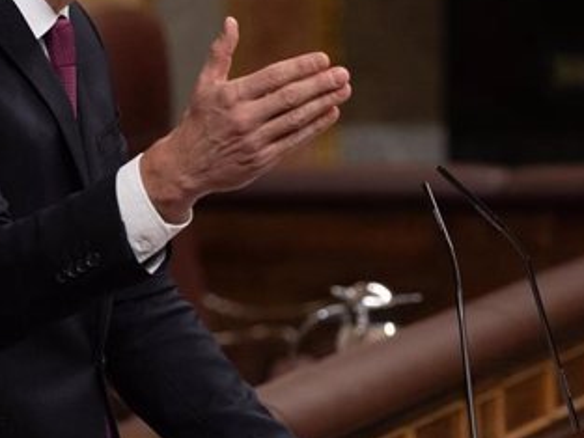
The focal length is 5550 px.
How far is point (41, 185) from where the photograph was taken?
516cm

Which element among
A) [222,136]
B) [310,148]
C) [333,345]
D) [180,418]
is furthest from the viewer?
[310,148]

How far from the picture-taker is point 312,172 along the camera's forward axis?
14.4 metres

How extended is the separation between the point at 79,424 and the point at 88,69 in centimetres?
44

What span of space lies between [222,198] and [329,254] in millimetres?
318

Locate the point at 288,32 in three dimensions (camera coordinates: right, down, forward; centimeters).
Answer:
(-1, -55, 1623)

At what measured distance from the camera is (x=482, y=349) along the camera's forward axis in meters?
8.86

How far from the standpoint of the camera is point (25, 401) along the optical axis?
16.7 feet

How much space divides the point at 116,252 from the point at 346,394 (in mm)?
2932

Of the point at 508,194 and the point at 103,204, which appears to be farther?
the point at 508,194

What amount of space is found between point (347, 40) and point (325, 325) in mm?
2647

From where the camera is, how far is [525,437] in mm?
9504

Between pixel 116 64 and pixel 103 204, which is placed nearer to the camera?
pixel 103 204

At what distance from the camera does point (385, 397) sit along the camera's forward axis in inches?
309

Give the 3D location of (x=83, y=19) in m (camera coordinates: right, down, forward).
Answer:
(-0.21, -0.20, 5.65)

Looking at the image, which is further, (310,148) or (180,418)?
(310,148)

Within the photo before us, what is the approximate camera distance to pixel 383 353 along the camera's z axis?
8.08 metres

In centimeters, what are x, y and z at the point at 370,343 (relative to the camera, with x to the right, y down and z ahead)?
(12, 19, 831)

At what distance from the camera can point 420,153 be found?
1645cm

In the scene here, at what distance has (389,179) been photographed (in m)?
14.1

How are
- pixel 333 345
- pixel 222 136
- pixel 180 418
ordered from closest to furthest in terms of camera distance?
pixel 222 136
pixel 180 418
pixel 333 345

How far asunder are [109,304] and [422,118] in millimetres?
11272

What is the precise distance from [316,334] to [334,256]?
22.0 inches
